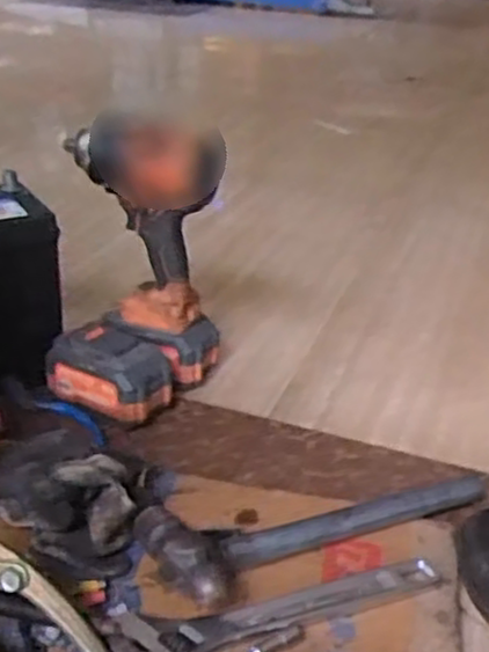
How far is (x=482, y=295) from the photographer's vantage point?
1.281m

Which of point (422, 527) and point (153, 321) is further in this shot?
point (153, 321)

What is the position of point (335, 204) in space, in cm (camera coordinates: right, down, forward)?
(16.6, -22.2, 158.8)

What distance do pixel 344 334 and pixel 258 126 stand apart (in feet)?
3.513

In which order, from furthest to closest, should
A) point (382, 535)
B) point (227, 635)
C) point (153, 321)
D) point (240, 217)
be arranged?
point (240, 217) > point (153, 321) > point (382, 535) > point (227, 635)

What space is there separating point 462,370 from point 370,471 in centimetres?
26.9

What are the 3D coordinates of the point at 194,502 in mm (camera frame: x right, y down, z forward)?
(-47, 164, 771)

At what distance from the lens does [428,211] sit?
1614mm

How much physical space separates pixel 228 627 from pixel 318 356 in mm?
495

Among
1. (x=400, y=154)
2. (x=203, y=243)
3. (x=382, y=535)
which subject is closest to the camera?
(x=382, y=535)

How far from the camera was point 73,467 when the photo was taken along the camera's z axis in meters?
0.687

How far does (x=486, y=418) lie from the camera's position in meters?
0.973

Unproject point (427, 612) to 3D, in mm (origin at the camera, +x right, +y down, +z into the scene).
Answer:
(146, 229, 671)

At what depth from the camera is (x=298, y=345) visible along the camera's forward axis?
3.585ft

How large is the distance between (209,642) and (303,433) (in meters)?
0.328

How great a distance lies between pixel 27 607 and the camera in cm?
59.2

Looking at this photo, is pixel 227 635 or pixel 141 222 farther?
pixel 141 222

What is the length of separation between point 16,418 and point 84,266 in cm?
43.3

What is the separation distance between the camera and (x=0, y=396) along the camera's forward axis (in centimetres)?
90.3

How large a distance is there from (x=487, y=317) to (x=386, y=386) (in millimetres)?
269

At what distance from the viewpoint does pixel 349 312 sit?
46.12 inches

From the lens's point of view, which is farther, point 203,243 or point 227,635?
point 203,243

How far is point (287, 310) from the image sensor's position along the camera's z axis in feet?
3.864
